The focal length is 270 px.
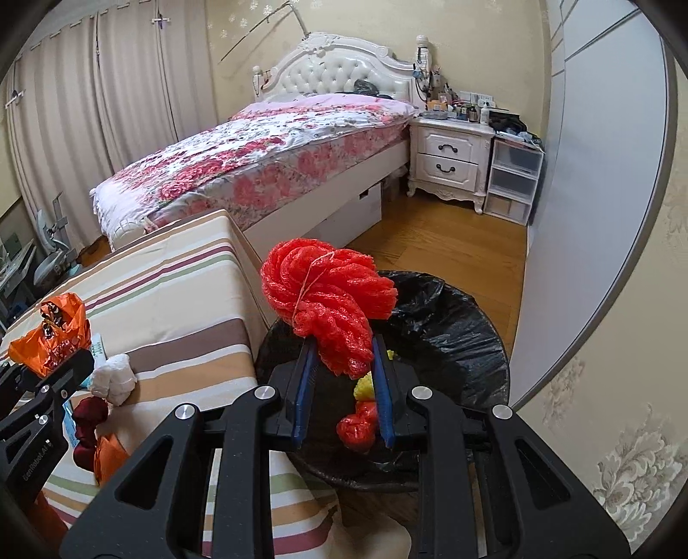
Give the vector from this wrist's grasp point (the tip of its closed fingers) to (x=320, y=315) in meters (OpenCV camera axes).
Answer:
(-0.012, -0.020, -0.016)

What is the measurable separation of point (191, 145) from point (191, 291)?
4.600 feet

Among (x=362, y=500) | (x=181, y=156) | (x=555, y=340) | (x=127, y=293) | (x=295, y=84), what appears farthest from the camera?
(x=295, y=84)

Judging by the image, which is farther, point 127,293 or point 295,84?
point 295,84

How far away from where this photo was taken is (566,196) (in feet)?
1.960

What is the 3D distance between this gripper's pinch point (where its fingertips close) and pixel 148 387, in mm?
183

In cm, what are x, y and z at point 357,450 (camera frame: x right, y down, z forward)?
(1.4, 20.7, 26.8)

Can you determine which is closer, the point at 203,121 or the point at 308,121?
the point at 308,121

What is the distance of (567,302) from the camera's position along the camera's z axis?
0.422m

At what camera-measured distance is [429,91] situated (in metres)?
1.505

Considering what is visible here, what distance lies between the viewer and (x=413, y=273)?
0.349 m

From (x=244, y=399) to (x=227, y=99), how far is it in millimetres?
3597

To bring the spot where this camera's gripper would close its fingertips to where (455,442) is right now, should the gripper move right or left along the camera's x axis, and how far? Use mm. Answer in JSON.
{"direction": "right", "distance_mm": 28}

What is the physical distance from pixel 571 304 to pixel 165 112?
133.80 inches

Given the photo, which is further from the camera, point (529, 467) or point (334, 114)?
point (334, 114)

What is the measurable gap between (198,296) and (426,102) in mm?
1990

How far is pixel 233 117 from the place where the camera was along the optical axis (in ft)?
6.618

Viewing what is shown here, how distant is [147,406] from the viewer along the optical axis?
0.500 feet

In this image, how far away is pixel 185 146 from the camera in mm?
1174

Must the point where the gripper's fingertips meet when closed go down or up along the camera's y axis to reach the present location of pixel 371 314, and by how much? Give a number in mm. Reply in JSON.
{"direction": "up", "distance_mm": 19}

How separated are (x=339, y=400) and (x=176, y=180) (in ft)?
2.311

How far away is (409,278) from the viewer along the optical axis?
34.7 cm

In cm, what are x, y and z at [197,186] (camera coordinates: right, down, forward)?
(-40.0, -24.6, 61.1)

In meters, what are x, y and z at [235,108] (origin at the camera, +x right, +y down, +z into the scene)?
(-1.342, -2.078, 2.578)

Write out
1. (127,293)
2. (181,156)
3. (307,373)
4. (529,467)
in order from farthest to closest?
(181,156), (127,293), (307,373), (529,467)

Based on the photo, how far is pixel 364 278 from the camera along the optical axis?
127mm

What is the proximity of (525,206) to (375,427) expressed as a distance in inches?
65.64
